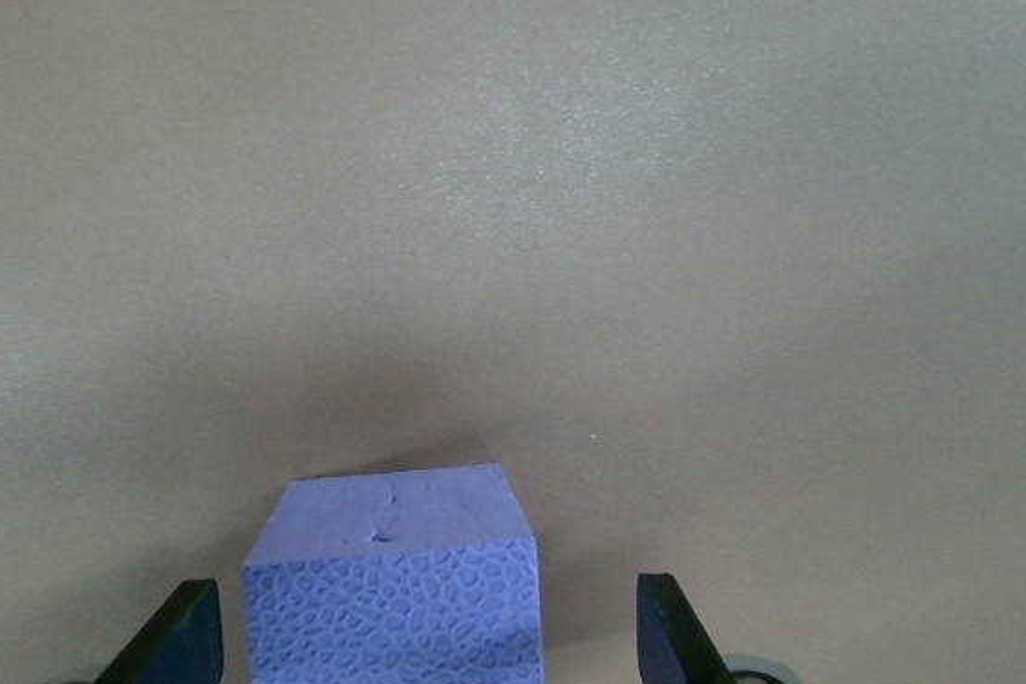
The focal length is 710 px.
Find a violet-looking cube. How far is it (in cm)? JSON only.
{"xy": [392, 595], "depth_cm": 14.4}
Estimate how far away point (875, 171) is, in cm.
20.3
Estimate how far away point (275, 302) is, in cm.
19.3
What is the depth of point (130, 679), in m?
0.113
